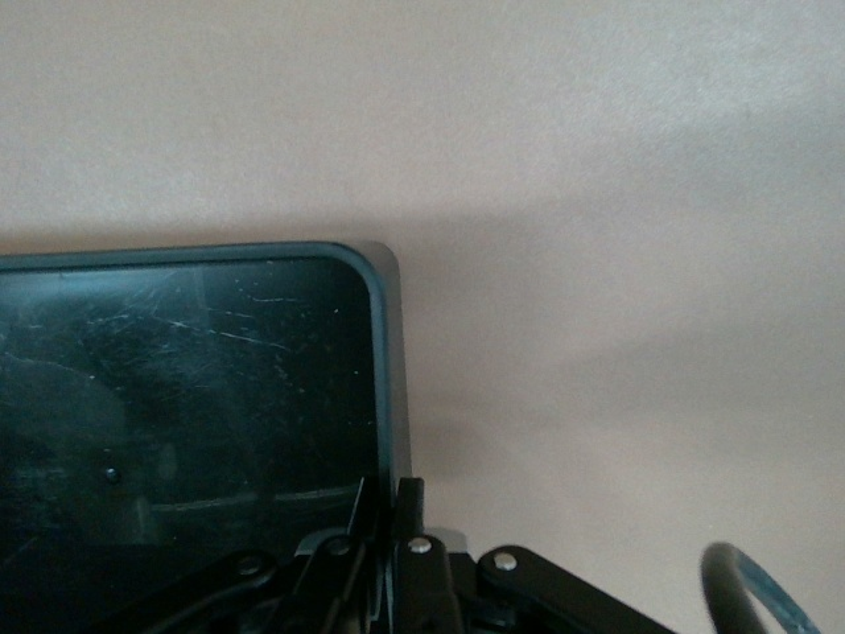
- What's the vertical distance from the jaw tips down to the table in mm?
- 73 mm
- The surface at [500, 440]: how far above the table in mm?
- 0 mm
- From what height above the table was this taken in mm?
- 218 mm
